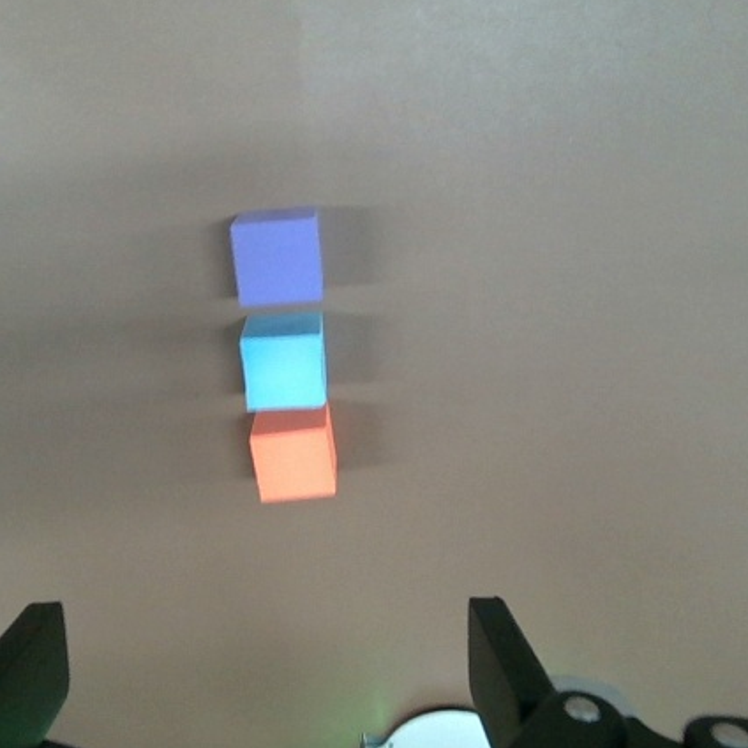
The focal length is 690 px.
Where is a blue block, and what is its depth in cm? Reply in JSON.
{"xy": [283, 344], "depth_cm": 51.9}
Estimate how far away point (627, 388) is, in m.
0.581
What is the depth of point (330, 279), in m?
0.557
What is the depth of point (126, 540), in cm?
66.0
